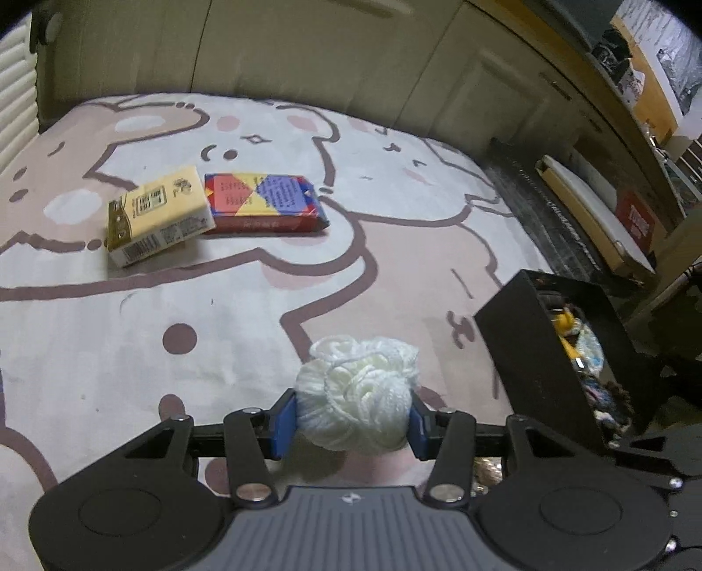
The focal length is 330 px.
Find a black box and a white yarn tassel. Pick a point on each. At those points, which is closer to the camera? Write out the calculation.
Black box: at (532, 363), depth: about 22.6 cm
White yarn tassel: at (354, 393), depth: about 12.8 cm
Comparison: 12.8 < 22.6
Answer: white yarn tassel
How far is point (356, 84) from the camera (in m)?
0.418
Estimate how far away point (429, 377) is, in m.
0.226
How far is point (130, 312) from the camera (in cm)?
16.9
